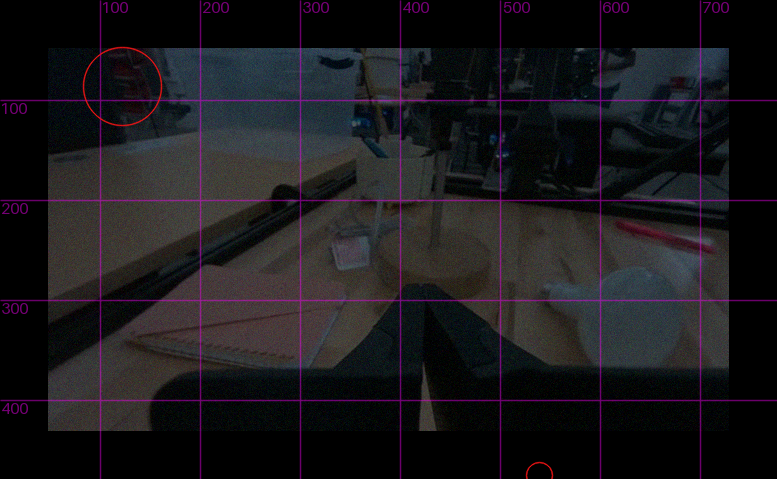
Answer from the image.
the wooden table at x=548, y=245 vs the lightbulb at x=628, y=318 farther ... the wooden table
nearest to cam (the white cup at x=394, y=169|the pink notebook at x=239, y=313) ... the pink notebook
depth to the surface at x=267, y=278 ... 15.7 inches
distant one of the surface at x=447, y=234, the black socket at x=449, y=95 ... the surface at x=447, y=234
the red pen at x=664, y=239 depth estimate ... 21.3 inches
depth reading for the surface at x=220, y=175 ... 29.4 inches
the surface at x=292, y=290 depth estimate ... 15.0 inches
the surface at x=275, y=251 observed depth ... 18.6 inches
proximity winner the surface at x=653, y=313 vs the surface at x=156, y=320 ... the surface at x=653, y=313
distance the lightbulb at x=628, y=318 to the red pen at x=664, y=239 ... 14.4 inches
